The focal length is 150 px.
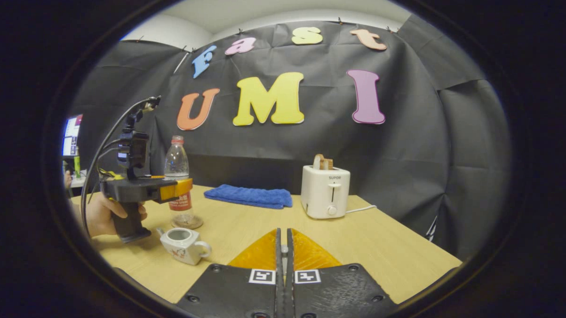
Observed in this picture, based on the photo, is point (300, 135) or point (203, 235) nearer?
point (203, 235)

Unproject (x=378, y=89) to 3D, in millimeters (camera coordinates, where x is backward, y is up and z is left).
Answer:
(-575, 393, -457)

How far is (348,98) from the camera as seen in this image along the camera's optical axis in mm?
619

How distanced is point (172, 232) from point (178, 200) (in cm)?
12.6

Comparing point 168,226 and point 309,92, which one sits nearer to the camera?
point 168,226

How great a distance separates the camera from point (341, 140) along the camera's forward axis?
642 mm

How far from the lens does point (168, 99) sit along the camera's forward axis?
30.55 inches

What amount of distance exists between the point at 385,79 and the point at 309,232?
2.769 feet

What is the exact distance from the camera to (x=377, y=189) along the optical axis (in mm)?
607

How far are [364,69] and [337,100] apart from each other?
28.4cm

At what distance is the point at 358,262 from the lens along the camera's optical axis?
19.9 cm

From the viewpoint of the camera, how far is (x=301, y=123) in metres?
0.68

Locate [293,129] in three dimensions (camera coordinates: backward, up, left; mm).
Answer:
(-690, 151, -49)

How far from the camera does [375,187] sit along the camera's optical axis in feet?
2.00

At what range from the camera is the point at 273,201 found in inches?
22.45

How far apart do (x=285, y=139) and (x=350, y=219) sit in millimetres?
463

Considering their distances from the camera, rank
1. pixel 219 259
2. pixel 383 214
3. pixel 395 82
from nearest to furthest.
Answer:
pixel 219 259 < pixel 383 214 < pixel 395 82

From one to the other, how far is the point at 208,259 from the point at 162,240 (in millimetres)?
95

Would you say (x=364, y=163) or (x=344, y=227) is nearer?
(x=344, y=227)

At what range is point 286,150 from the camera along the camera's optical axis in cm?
70.0

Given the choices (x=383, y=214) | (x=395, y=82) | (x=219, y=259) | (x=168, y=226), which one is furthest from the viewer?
(x=395, y=82)

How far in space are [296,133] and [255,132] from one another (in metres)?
0.20

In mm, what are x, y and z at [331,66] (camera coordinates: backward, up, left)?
(-641, 548, -248)
